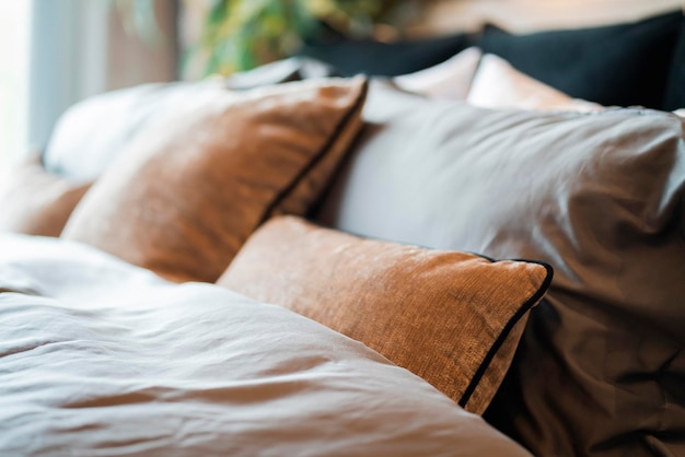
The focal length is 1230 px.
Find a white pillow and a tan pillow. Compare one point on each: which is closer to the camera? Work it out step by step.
White pillow: at (518, 90), depth ≈ 259.5 cm
Tan pillow: at (398, 299), depth ≈ 190.1 cm
Compare the depths: 190.1 < 259.5
Closer: tan pillow
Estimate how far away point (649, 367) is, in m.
1.932
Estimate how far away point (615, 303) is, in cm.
193.3
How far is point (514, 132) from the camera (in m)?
2.189
